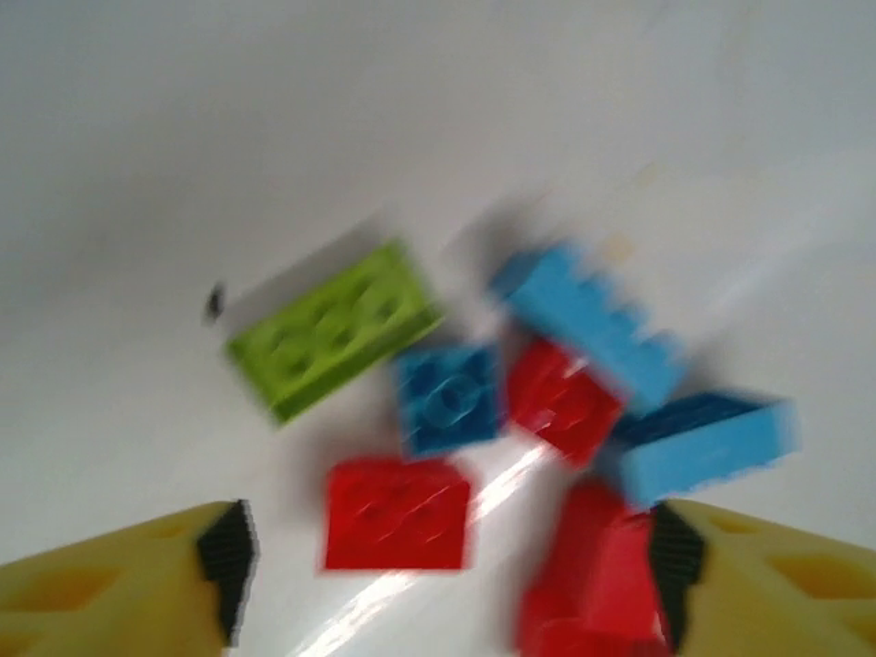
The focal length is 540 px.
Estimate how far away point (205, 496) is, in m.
0.177
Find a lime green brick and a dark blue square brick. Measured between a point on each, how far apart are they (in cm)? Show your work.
Lime green brick: at (336, 336), depth ~ 17.1 cm
Dark blue square brick: at (451, 397), depth ~ 17.3 cm
Gap in the image plane ~ 4.1 cm
Depth gap = 17.3 - 17.1 = 0.2 cm
Distance = sqrt(gap in the image plane**2 + depth gap**2) = sqrt(4.1**2 + 0.2**2) = 4.1 cm
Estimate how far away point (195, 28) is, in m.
0.165
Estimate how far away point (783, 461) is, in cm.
22.8
